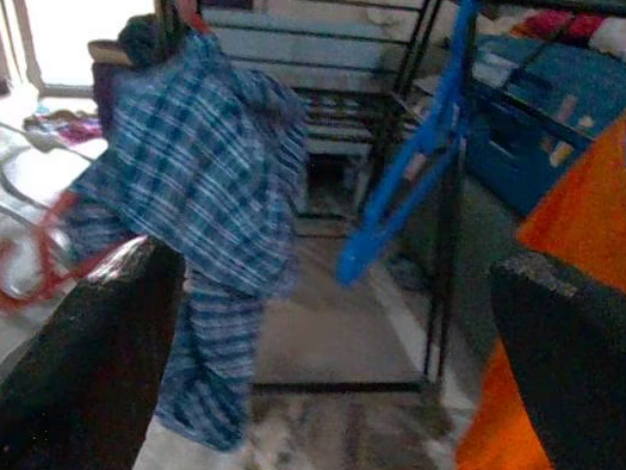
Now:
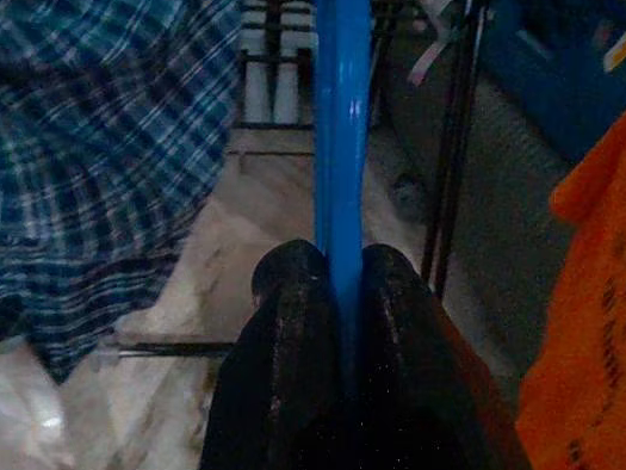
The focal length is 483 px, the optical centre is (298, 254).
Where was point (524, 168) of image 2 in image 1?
[502, 237]
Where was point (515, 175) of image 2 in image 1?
[496, 243]
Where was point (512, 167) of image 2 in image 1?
[493, 237]
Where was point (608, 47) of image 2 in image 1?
[551, 150]
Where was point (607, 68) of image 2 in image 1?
[553, 164]
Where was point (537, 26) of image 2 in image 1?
[502, 139]
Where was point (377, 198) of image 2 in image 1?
[379, 272]
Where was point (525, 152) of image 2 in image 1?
[502, 225]
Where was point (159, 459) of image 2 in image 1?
out of view
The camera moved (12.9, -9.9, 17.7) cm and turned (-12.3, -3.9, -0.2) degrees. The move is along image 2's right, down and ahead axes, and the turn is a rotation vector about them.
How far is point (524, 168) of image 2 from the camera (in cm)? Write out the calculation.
Same point in image 1: (502, 237)
Lens distortion: small
Corrected for the turn = (502, 237) rotated by (12.3, 3.9, 0.2) degrees = (550, 129)
Disparity in y = 129 - 168 = -39 px
Pixels from centre = 129 - 254 = -125 px
Depth = (focal length * move down - pixels from centre * move ahead) / disparity = (483 * (-9.9) - (-125) * 17.7) / (-39) = (-4781.7 - (-2212.5)) / (-39) = -2569.2 / (-39) = 65.9 cm
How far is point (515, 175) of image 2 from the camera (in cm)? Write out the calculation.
Same point in image 1: (496, 243)
Lens distortion: small
Corrected for the turn = (496, 243) rotated by (12.3, 3.9, 0.2) degrees = (542, 136)
Disparity in y = 136 - 175 = -39 px
Pixels from centre = 136 - 254 = -118 px
Depth = (focal length * move down - pixels from centre * move ahead) / disparity = (483 * (-9.9) - (-118) * 17.7) / (-39) = (-4781.7 - (-2088.6)) / (-39) = -2693.1 / (-39) = 69.1 cm
